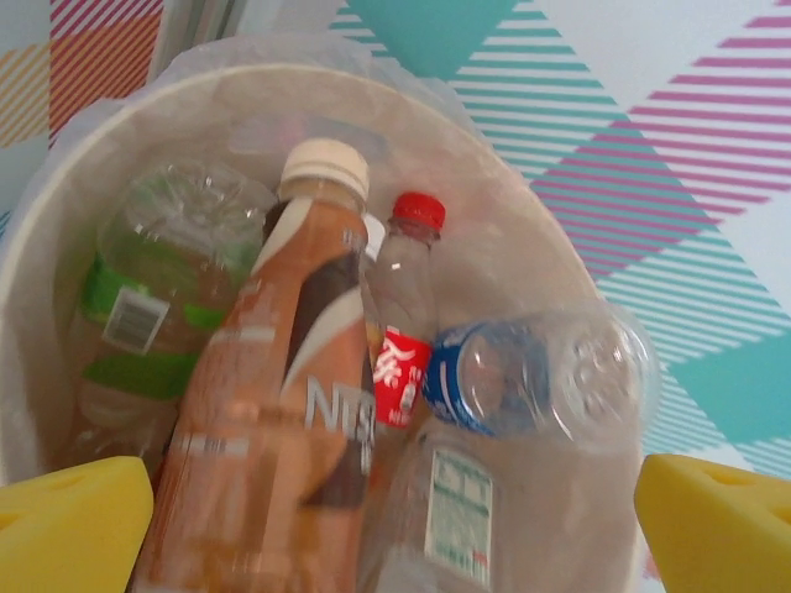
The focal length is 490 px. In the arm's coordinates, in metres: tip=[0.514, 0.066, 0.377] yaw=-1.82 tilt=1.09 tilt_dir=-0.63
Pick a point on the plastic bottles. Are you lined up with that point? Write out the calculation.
Plastic bottles: at (297, 408)
Where the gripper would land if it went straight down: (305, 501)
Offset right in the picture ≈ -0.006 m
Offset up in the picture ≈ 0.022 m
Picture right, in the arm's axes = (cos(yaw), sin(yaw)) = (cos(-1.82), sin(-1.82)) = (-0.247, -0.969)
Picture up, in the arm's axes = (-sin(yaw), cos(yaw)) = (0.969, -0.247)
Move = offset right × picture right + offset up × picture up = -0.006 × (-0.247, -0.969) + 0.022 × (0.969, -0.247) = (0.023, 0.000) m
Goal = tip + move = (0.514, 0.066) + (0.023, 0.000) = (0.537, 0.066) m
Distance to move = √(0.023² + 0.000²) = 0.023 m
Lined up (within 0.02 m)? 0.023 ≥ 0.02, so no
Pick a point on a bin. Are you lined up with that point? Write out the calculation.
Bin: at (494, 210)
Where the gripper would land if it went straight down: (305, 501)
Offset right in the picture ≈ 0.114 m
Offset up in the picture ≈ 0.159 m
Picture right, in the arm's axes = (cos(yaw), sin(yaw)) = (cos(-1.82), sin(-1.82)) = (-0.247, -0.969)
Picture up, in the arm's axes = (-sin(yaw), cos(yaw)) = (0.969, -0.247)
Move = offset right × picture right + offset up × picture up = 0.114 × (-0.247, -0.969) + 0.159 × (0.969, -0.247) = (0.126, -0.150) m
Goal = tip + move = (0.514, 0.066) + (0.126, -0.150) = (0.640, -0.084) m
Distance to move = √(0.126² + (-0.150)²) = 0.196 m
Lined up (within 0.02 m)? 0.196 ≥ 0.02, so no
